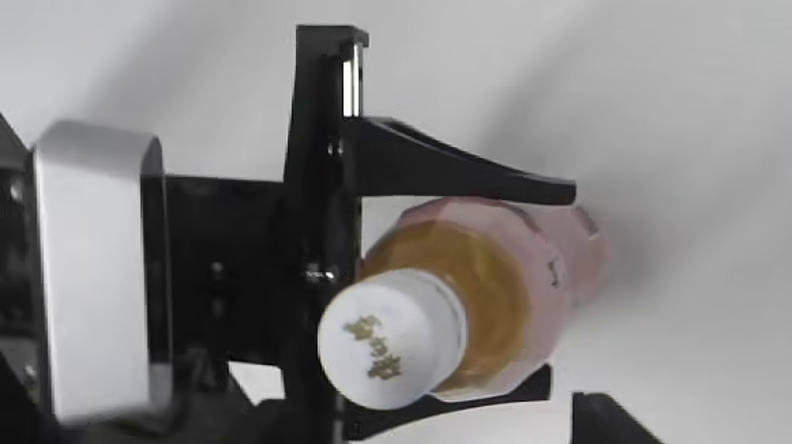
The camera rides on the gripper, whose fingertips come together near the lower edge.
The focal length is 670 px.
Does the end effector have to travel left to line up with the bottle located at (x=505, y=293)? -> no
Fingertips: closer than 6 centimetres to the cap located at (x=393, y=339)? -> yes
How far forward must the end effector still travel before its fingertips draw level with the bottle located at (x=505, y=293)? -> 5.4 centimetres
